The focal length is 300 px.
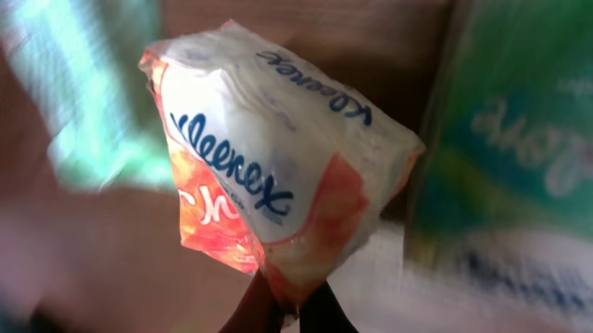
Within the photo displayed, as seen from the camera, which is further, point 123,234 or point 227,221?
point 123,234

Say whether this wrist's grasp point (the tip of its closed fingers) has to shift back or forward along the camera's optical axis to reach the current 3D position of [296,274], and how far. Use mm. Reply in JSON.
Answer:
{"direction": "back", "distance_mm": 27}

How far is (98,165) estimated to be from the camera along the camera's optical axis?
0.12 m

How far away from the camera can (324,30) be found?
93mm

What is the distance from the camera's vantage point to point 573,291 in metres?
0.08

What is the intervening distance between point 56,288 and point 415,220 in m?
0.32

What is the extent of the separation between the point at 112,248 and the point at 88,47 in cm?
14.4

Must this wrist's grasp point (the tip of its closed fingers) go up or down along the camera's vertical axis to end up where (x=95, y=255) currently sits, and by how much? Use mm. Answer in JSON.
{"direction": "down", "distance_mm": 30}

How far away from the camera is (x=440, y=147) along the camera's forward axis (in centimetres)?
8.6

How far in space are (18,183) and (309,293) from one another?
0.928 ft

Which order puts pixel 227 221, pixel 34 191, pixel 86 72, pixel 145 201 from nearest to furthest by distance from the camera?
pixel 227 221 < pixel 86 72 < pixel 145 201 < pixel 34 191

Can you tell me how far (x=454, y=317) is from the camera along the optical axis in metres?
0.10

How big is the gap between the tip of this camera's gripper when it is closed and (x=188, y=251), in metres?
0.09

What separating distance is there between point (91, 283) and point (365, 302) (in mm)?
223

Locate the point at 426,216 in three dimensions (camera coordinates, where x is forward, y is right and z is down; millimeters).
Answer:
(95, 42, 16)

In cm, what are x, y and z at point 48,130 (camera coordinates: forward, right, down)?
(19.1, -15.7, -2.2)

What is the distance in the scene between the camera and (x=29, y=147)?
0.21 meters

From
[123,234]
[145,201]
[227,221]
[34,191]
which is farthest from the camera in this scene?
[34,191]

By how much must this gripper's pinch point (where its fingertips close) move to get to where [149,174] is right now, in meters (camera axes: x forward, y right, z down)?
(0.022, -0.056, -0.031)

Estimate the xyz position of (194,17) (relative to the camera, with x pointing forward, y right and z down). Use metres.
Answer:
(0.114, -0.038, -0.057)

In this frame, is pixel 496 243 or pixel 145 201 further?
pixel 145 201

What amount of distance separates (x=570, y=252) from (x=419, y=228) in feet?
0.12

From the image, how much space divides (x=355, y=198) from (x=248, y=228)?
26mm

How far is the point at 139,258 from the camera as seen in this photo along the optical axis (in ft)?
0.61

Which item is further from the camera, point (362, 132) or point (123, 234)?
point (123, 234)

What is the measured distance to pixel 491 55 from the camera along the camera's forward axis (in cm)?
7.4

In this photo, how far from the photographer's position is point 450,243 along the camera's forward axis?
0.310ft
